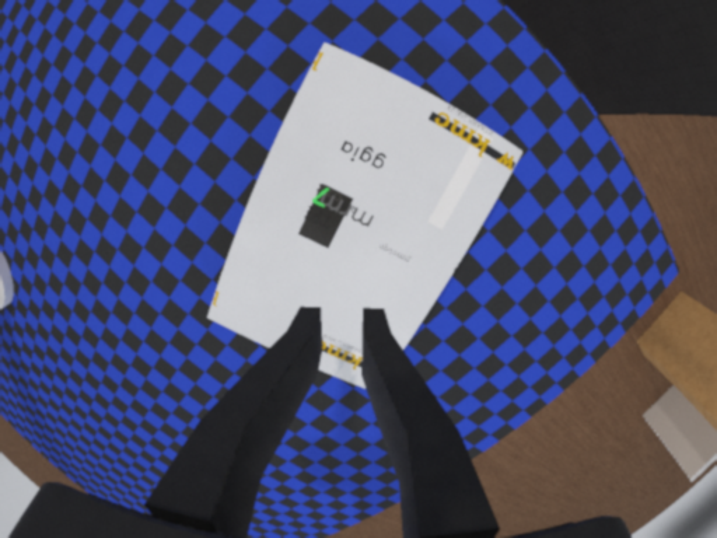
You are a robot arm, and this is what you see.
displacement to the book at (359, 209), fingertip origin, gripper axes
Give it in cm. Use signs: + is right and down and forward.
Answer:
[0.7, -3.8, 8.8]
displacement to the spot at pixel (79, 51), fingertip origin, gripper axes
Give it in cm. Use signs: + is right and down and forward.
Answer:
[-25.1, -19.7, 11.8]
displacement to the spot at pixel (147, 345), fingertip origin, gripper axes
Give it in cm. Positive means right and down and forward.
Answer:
[-20.9, 9.9, 11.4]
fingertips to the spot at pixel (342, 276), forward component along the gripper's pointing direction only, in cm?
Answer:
8.7
